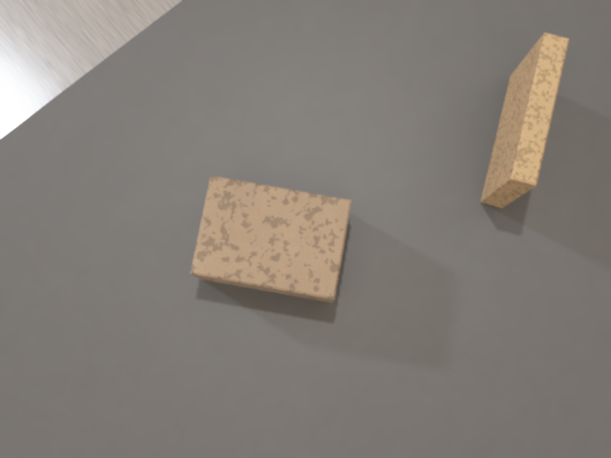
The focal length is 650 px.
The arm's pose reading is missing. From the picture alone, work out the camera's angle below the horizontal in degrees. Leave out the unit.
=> 81
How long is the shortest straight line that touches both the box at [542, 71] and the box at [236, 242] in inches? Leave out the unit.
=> 2.4
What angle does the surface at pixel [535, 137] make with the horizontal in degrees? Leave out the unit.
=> 0
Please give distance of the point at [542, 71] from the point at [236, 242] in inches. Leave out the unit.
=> 5.7
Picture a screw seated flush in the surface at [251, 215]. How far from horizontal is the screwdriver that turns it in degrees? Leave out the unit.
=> 90
